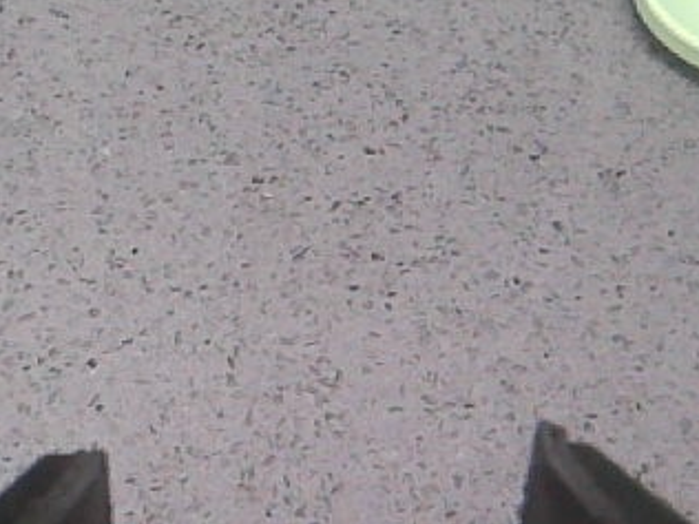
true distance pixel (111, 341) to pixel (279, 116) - 0.080m.
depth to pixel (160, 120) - 0.289m.
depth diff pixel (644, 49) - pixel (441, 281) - 0.048m.
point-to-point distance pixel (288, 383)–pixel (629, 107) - 0.128m.
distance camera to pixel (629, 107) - 0.305m.
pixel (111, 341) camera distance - 0.252m.
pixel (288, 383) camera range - 0.250m.
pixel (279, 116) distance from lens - 0.293m.
